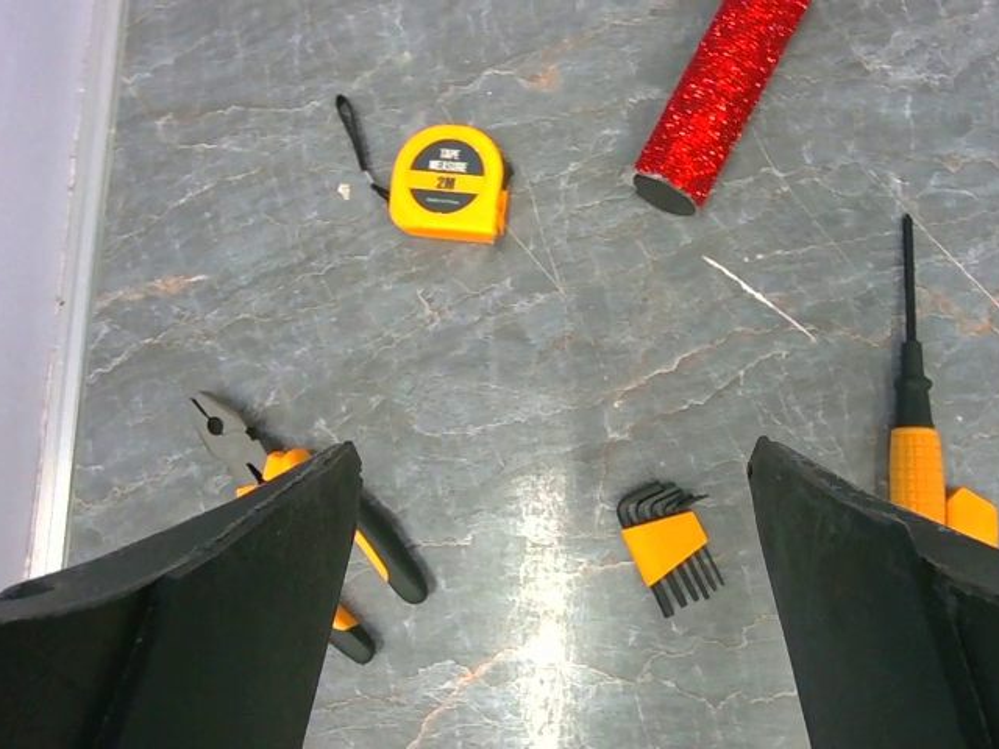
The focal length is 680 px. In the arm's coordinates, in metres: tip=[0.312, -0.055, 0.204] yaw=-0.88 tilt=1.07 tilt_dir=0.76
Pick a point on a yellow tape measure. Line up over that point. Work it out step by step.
Yellow tape measure: at (445, 195)
Where the gripper would land: (610, 482)
Error right in the image ≈ -0.079 m
Error up in the image ≈ 0.144 m
Image right, in the arm's axes = (cos(yaw), sin(yaw)) = (cos(-0.88), sin(-0.88)) = (0.637, -0.771)
Image up, in the arm's axes = (-sin(yaw), cos(yaw)) = (0.771, 0.637)
Move = error right × image right + error up × image up = -0.079 × (0.637, -0.771) + 0.144 × (0.771, 0.637) = (0.061, 0.153) m
Target = tip + move = (0.312, -0.055) + (0.061, 0.153) = (0.373, 0.098) m
Length of the move = √(0.061² + 0.153²) = 0.165 m
Lined up before the move (within 0.02 m)? 0.165 ≥ 0.02, so no
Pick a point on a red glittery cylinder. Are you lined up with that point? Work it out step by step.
Red glittery cylinder: at (717, 94)
Where the gripper would land: (610, 482)
Error right in the image ≈ 0.057 m
Error up in the image ≈ 0.181 m
Image right, in the arm's axes = (cos(yaw), sin(yaw)) = (cos(-0.88), sin(-0.88)) = (0.637, -0.771)
Image up, in the arm's axes = (-sin(yaw), cos(yaw)) = (0.771, 0.637)
Move = error right × image right + error up × image up = 0.057 × (0.637, -0.771) + 0.181 × (0.771, 0.637) = (0.176, 0.071) m
Target = tip + move = (0.312, -0.055) + (0.176, 0.071) = (0.488, 0.016) m
Length of the move = √(0.176² + 0.071²) = 0.190 m
Lined up (within 0.02 m)? 0.190 ≥ 0.02, so no
